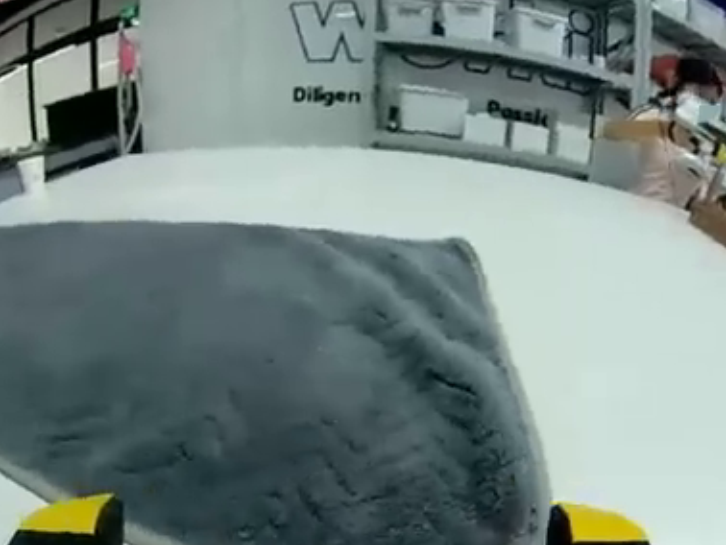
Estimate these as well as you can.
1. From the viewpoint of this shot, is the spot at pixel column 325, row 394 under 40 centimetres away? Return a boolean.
True
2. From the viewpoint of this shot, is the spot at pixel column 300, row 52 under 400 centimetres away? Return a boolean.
True
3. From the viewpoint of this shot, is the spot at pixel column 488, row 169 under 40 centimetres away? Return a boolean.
False
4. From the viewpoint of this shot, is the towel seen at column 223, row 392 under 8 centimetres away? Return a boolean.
False
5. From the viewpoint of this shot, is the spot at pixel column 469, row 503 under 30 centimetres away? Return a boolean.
True
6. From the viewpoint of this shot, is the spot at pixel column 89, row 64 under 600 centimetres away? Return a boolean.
True
